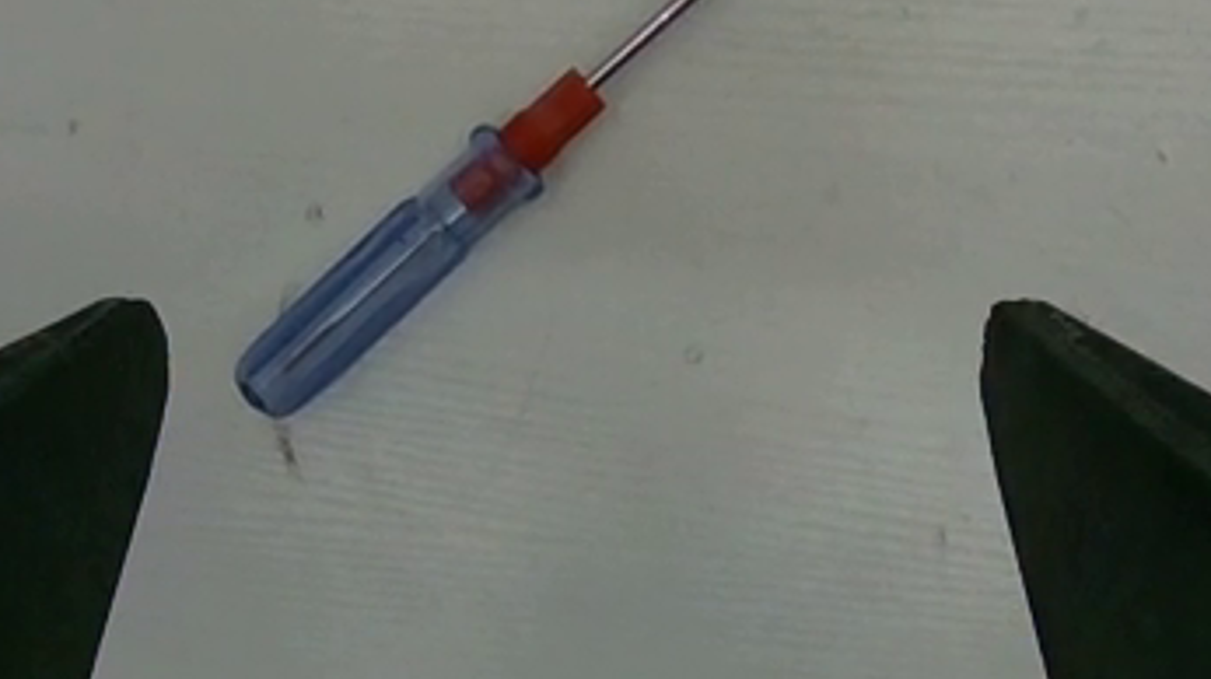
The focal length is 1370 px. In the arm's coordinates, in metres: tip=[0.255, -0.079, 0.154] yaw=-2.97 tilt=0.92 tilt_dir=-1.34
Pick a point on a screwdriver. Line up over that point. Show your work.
Screwdriver: pixel (428, 232)
Where the gripper would land: (655, 275)
Error right in the picture ≈ -0.048 m
Error up in the picture ≈ 0.009 m
Picture right, in the arm's axes = (cos(yaw), sin(yaw)) = (cos(-2.97), sin(-2.97)) = (-0.985, -0.171)
Picture up, in the arm's axes = (-sin(yaw), cos(yaw)) = (0.171, -0.985)
Move = error right · picture right + error up · picture up = -0.048 · (-0.985, -0.171) + 0.009 · (0.171, -0.985) = (0.049, -0.001) m
Target = tip + move = (0.255, -0.079) + (0.049, -0.001) = (0.304, -0.080) m
Distance to move = √(0.049² + (-0.001)²) = 0.049 m
Already lined up (within 0.02 m)? 0.049 ≥ 0.02, so no
